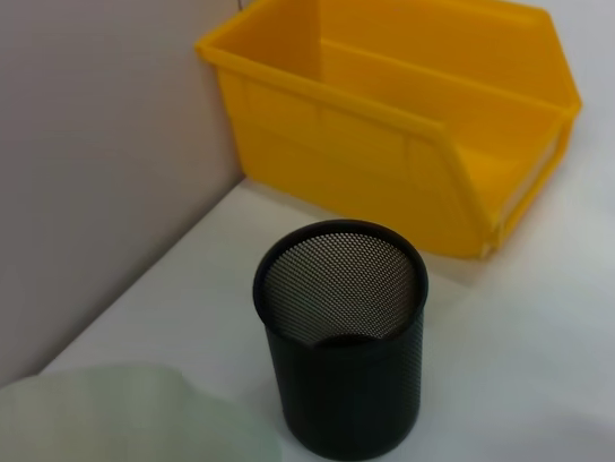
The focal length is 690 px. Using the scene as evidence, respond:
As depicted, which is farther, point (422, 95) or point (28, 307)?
point (422, 95)

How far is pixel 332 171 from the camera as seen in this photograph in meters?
0.467

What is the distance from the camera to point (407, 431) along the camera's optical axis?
0.376 metres

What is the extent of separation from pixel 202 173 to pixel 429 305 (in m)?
0.191

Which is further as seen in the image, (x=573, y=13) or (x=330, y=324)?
(x=573, y=13)

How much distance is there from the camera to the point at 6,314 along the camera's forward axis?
1.311 feet

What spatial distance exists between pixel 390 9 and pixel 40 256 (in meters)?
0.296

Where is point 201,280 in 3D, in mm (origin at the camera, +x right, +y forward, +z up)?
(-73, 472, -34)

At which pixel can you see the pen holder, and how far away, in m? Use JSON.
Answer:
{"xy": [343, 338], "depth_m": 0.414}

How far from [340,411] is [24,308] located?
0.202 meters

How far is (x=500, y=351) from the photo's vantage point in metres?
0.410

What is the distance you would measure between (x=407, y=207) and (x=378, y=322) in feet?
0.284

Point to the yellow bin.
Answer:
(400, 111)

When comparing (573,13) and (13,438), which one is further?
(573,13)

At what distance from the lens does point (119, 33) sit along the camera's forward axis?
0.401 m

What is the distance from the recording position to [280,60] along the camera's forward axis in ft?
1.712

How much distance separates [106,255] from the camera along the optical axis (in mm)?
452

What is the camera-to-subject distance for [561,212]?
1.599 feet

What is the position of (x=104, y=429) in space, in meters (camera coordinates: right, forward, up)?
(-0.106, 0.361, -0.104)
